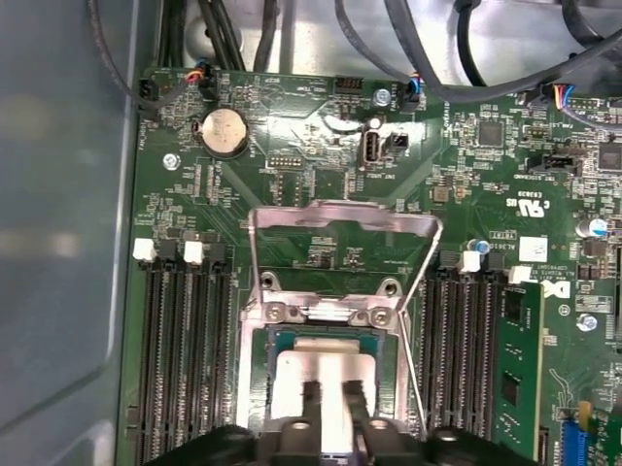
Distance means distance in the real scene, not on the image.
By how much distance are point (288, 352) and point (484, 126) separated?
137 millimetres

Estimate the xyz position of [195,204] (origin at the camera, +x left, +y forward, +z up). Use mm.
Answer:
(51, 174, 15)

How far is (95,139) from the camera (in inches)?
5.71

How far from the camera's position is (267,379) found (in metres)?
0.171

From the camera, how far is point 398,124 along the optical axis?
0.585 ft

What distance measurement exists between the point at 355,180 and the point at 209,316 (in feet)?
0.294

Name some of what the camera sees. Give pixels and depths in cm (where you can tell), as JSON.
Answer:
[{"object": "cpu", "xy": [292, 374], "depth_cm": 16.5}, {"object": "green memory stick", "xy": [521, 368], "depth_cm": 15.3}, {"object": "motherboard", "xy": [292, 165], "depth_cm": 17.6}, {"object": "load plate", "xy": [345, 209]}]

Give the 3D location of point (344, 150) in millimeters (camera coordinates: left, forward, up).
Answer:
(-16, 177, 40)

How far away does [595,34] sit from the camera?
16.7cm

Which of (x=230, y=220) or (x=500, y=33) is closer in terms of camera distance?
(x=230, y=220)

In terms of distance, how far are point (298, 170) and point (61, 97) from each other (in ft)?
0.306

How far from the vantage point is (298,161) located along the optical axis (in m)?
0.176

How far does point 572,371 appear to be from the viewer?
0.177 metres

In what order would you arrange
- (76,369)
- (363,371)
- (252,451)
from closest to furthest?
(252,451)
(76,369)
(363,371)

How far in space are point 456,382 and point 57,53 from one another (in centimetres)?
19.7

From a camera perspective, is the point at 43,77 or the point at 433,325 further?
the point at 433,325

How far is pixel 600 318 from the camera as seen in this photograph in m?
0.178

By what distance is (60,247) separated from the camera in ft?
0.418
